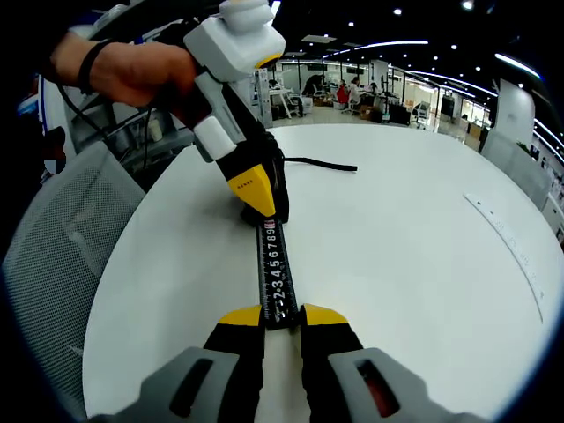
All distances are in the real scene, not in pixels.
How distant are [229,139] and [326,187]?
0.161 m

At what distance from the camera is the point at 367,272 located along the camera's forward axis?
5.71 inches

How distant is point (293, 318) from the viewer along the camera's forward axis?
108 millimetres

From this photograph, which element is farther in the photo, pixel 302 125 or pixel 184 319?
pixel 302 125

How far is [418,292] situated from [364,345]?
6.8 cm

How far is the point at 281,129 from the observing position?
506mm

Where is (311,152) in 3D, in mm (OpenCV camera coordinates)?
(51, -127, 347)

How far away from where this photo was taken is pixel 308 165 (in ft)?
0.996

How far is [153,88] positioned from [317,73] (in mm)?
6478

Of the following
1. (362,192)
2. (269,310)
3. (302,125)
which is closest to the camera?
(269,310)

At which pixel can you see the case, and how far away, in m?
(281, 198), 0.183 m

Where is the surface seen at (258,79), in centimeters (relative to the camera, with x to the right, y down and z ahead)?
(-13.7, -70.4, 75.2)

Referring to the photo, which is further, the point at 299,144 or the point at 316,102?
the point at 316,102

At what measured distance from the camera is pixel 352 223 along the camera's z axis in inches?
7.56

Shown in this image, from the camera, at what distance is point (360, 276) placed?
5.66 inches

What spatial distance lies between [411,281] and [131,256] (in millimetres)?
309

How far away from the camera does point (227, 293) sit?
0.140m

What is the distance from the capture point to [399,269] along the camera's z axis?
0.468 ft
